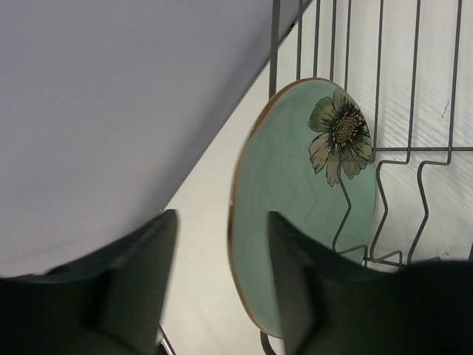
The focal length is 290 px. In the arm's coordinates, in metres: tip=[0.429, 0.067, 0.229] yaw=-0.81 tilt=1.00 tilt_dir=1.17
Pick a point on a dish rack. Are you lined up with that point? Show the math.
Dish rack: pixel (393, 258)
Spot straight below the gripper: (327, 197)
Offset right in the picture ≈ 0.067 m
Offset up in the picture ≈ -0.058 m
Picture right, in the arm's axes = (cos(yaw), sin(yaw)) = (cos(-0.81), sin(-0.81)) = (0.689, -0.724)
Picture up, in the arm's axes = (-sin(yaw), cos(yaw)) = (0.724, 0.689)
Move = offset right × picture right + offset up × picture up = 0.067 × (0.689, -0.724) + (-0.058) × (0.724, 0.689) = (0.004, -0.088) m
New position = tip + move = (0.429, 0.067) + (0.004, -0.088) = (0.433, -0.021) m
Distance to move = √(0.004² + (-0.088)²) = 0.088 m
Lined up (within 0.02 m)? 0.088 ≥ 0.02, so no
